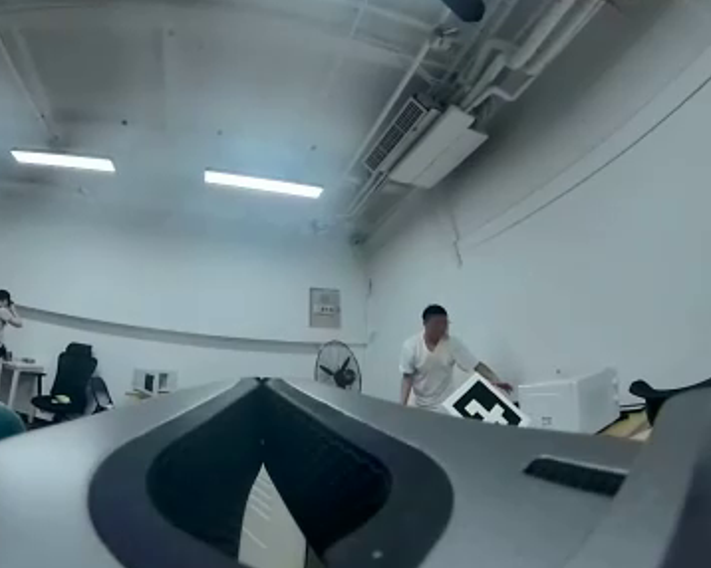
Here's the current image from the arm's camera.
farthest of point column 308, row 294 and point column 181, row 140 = Point column 308, row 294.
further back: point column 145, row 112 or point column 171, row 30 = Point column 145, row 112.
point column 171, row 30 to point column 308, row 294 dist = 12 ft.
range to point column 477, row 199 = 9 ft.
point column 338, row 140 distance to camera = 10 ft.
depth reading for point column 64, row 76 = 5 ft.
